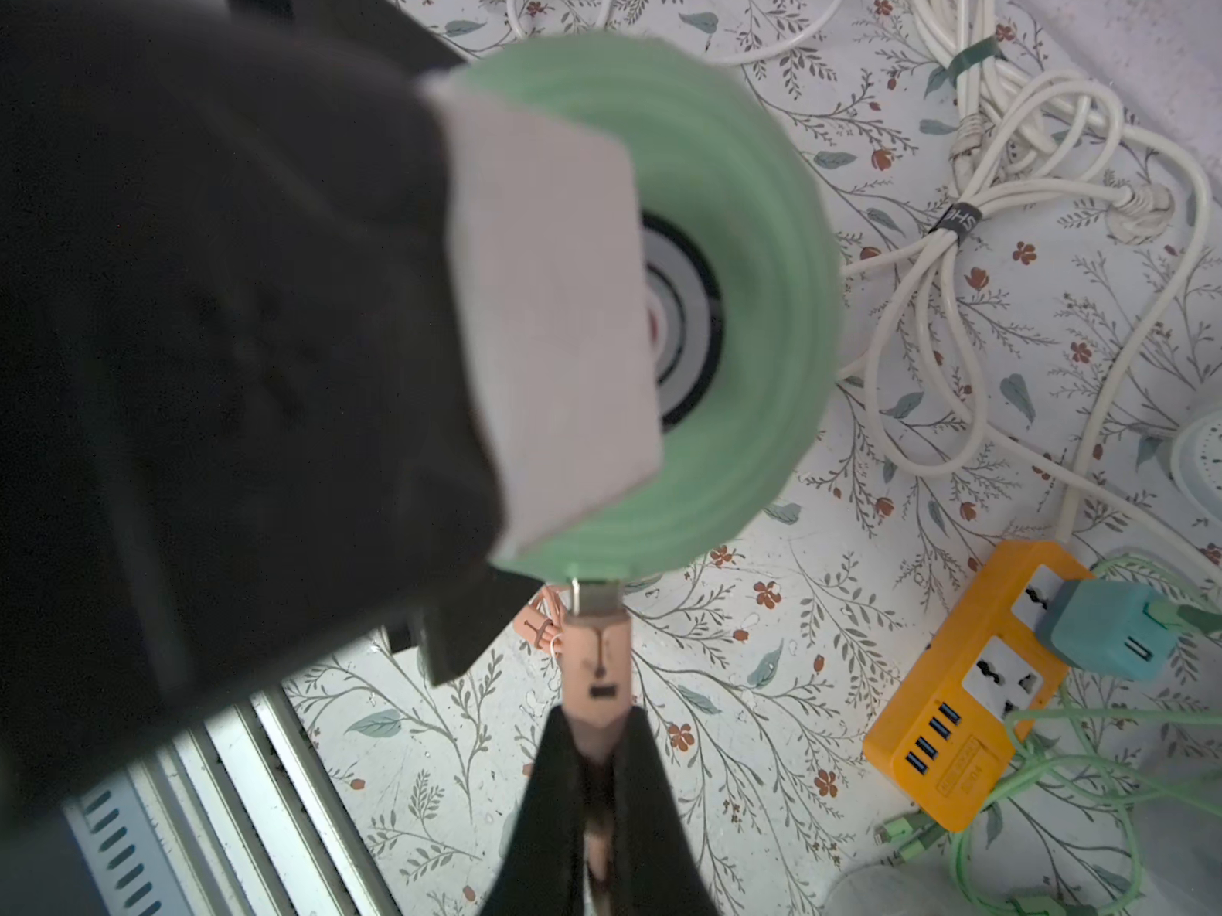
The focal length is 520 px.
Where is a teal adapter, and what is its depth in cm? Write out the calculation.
Pixel: (1102, 631)
Edges: (1100, 675), (1115, 580)
Apparent span = sqrt((1115 - 1100)^2 + (675 - 580)^2) = 96 px
Real span ≈ 4.6 cm
Depth = focal length * real span / apparent span = 520 * 4.6 / 96 = 24.9 cm
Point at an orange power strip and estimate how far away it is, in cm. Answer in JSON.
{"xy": [978, 688], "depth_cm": 28.9}
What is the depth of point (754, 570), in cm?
33.2
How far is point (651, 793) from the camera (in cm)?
7.2
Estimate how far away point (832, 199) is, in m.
0.378
